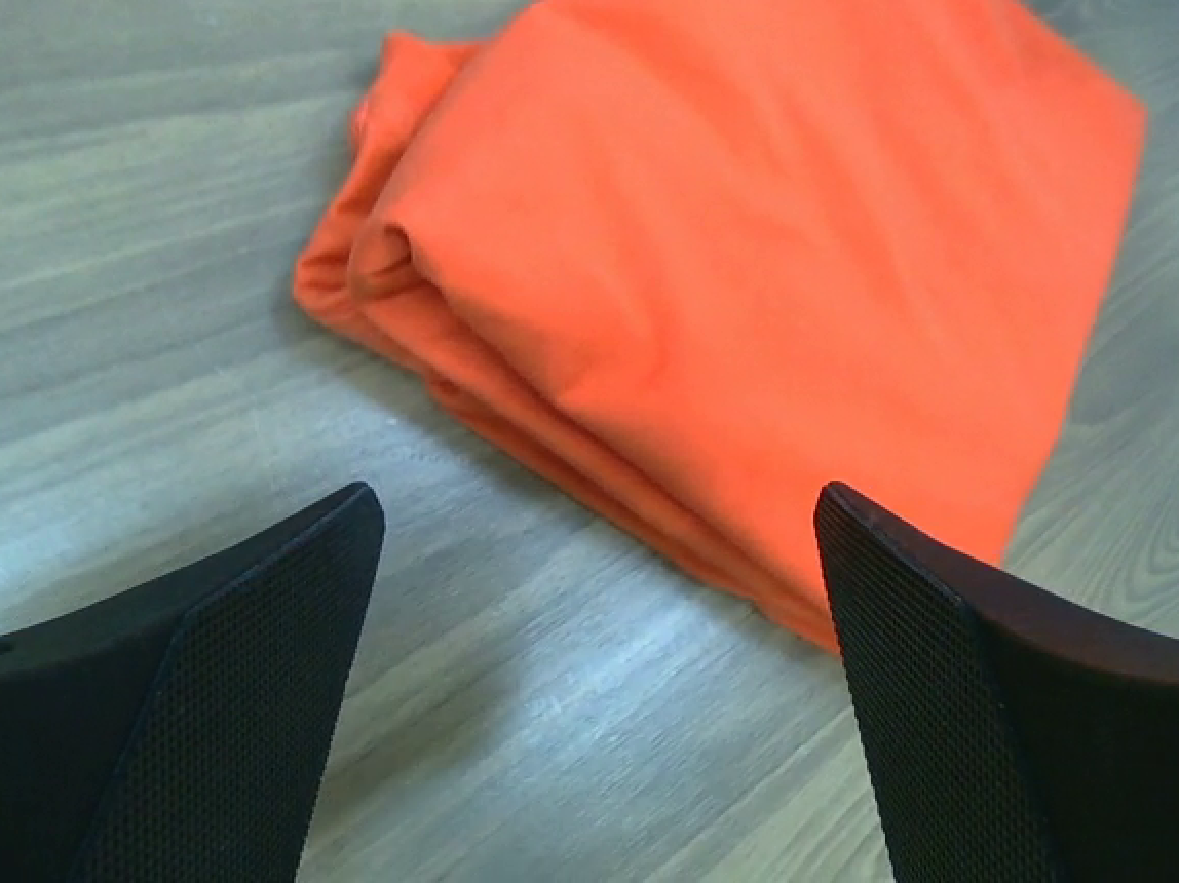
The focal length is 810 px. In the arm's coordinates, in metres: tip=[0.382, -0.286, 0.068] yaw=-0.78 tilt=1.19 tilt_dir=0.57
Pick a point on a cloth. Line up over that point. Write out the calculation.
Cloth: pixel (752, 226)
Where the gripper would land: (504, 526)
Gap right in the image ≈ 0.049 m
Gap up in the image ≈ 0.073 m
Image right, in the arm's axes = (cos(yaw), sin(yaw)) = (cos(-0.78), sin(-0.78)) = (0.711, -0.703)
Image up, in the arm's axes = (-sin(yaw), cos(yaw)) = (0.703, 0.711)
Move = gap right * image right + gap up * image up = 0.049 * (0.711, -0.703) + 0.073 * (0.703, 0.711) = (0.086, 0.017) m
Target = tip + move = (0.382, -0.286) + (0.086, 0.017) = (0.468, -0.269) m
Distance to move = sqrt(0.086^2 + 0.017^2) = 0.088 m
Lined up already (within 0.02 m)? 0.088 >= 0.02, so no
